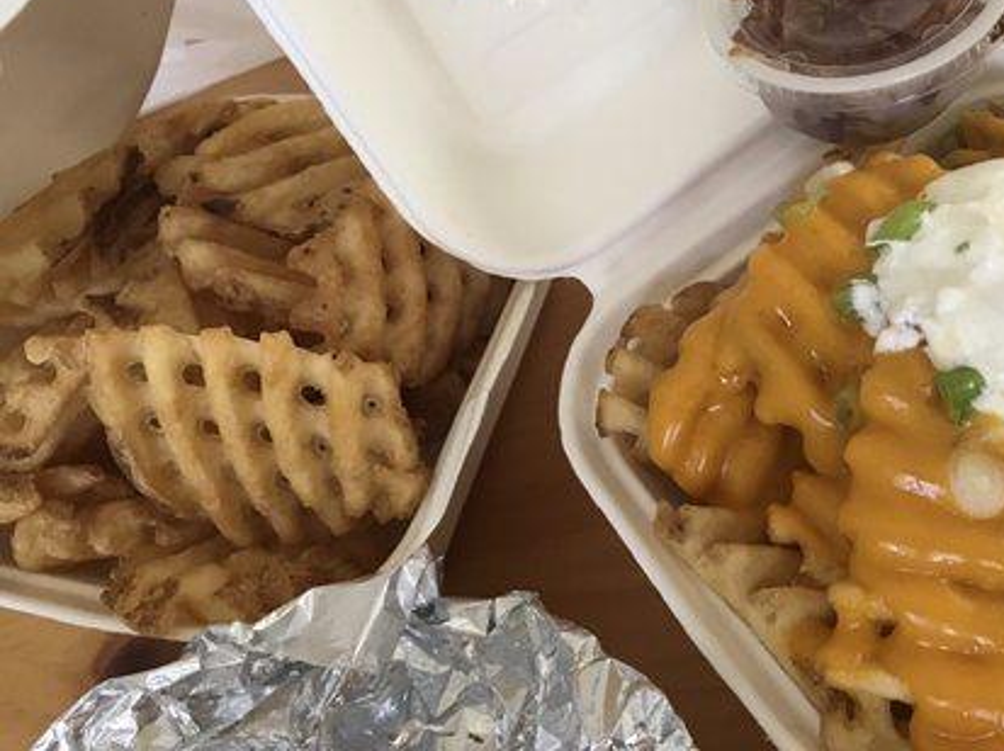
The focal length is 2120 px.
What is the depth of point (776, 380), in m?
0.36
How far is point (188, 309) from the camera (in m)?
0.42
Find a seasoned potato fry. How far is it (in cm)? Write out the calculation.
Location: (254, 431)
Endpoints: (88, 385), (426, 480)
Apparent span = sqrt((426 - 88)**2 + (480 - 385)**2) = 351 px
Real span ~ 6.6 cm
Depth = focal length * real span / apparent span = 2120 * 6.6 / 351 = 39.9 cm
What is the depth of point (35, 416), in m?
0.41
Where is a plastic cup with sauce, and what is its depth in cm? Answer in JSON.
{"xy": [888, 15], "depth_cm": 40.1}
